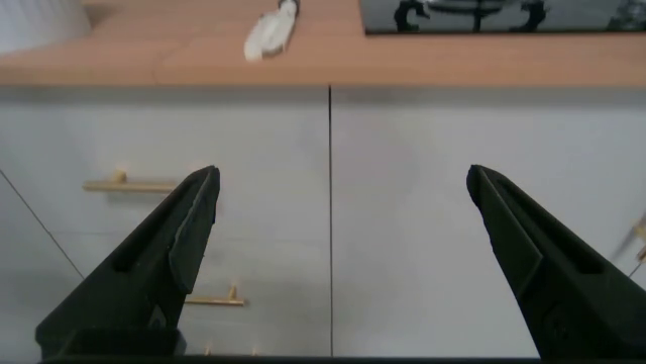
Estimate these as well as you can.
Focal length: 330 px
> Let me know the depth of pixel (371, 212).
About 0.411m.
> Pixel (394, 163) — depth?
About 0.356m.
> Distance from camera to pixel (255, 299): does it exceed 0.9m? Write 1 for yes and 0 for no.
0
